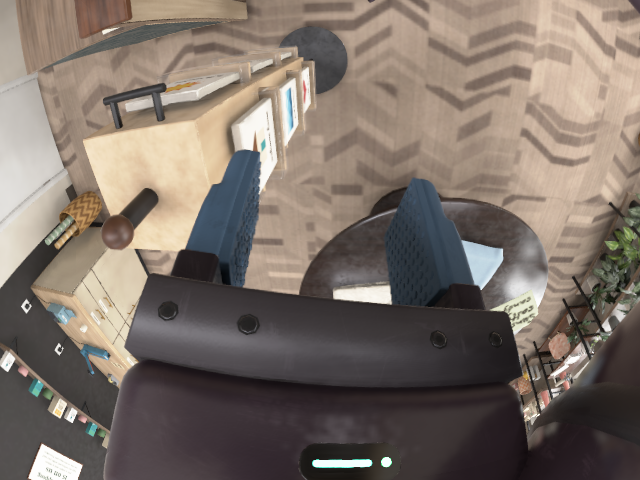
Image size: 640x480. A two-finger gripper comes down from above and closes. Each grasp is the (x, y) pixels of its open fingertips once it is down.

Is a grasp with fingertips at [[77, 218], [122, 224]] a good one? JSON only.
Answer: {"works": false, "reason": "finger_hits_object"}

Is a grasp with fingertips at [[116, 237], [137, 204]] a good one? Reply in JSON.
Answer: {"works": true}

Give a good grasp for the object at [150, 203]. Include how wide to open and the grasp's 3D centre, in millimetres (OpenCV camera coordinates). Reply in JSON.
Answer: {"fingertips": [[102, 199], [152, 241]], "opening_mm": 68, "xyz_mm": [-189, -19, 265]}

